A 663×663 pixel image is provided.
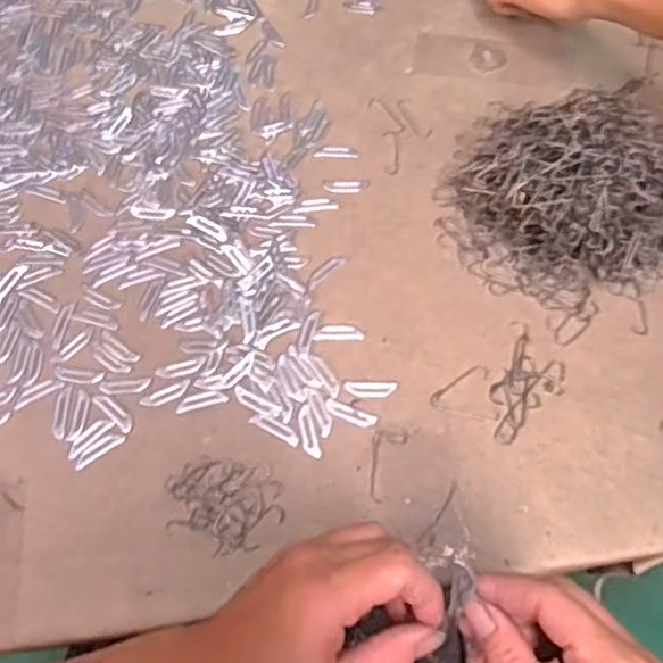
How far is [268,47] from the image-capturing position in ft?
2.053

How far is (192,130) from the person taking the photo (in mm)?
589

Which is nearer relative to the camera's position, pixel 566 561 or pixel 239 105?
pixel 566 561

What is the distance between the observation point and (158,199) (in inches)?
22.28

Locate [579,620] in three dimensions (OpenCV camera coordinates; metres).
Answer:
(0.096, 0.111, 0.329)

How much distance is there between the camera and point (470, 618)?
1.164 ft

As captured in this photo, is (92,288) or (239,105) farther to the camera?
(239,105)

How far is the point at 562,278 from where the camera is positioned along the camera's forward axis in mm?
548

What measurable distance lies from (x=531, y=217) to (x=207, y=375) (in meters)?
0.250

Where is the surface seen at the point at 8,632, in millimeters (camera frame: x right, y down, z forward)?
(-193, 175, 453)

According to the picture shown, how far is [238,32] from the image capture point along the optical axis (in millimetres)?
634

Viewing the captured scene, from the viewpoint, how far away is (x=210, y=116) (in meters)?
0.596

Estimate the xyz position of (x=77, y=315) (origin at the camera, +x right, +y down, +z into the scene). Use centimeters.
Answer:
(-18.5, -1.3, 52.7)

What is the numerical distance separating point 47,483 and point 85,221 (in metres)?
0.196

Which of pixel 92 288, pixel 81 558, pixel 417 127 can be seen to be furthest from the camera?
pixel 417 127

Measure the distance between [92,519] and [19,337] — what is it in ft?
0.455

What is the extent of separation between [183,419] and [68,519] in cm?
9.4

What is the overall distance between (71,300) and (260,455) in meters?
0.178

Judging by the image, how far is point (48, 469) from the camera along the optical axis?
0.488 meters

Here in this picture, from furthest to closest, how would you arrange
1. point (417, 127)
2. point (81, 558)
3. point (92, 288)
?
point (417, 127) → point (92, 288) → point (81, 558)

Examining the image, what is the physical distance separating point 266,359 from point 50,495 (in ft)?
0.540

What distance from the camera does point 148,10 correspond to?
0.642m
